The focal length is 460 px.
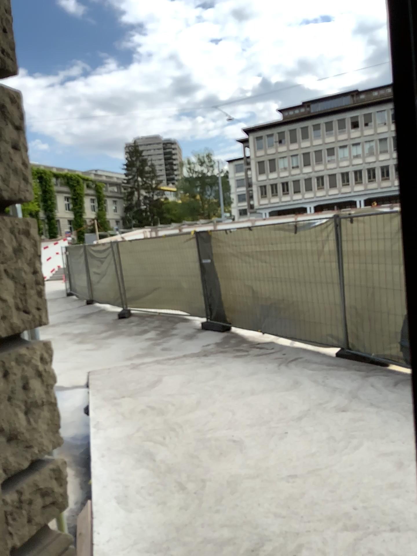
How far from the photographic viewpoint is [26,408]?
5.79 ft

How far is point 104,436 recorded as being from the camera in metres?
3.98

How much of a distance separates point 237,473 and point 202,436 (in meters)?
0.75

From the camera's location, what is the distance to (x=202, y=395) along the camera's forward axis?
4809 mm

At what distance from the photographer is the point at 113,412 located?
463 centimetres

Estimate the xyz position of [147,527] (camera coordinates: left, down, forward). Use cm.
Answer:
(33, 134, 245)

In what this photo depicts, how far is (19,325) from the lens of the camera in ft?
5.78

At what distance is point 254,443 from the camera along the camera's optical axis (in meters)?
3.48

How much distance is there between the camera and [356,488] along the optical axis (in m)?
2.67

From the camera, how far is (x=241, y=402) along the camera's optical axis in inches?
177

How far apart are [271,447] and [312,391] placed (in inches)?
55.9

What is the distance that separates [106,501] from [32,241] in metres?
1.79

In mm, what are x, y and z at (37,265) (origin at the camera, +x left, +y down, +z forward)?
(683, -45, 1816)

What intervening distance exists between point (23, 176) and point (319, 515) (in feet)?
7.23

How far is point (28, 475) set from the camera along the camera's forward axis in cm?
177

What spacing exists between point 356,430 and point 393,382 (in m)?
1.46

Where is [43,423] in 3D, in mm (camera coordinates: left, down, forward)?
(661, 586, 1827)
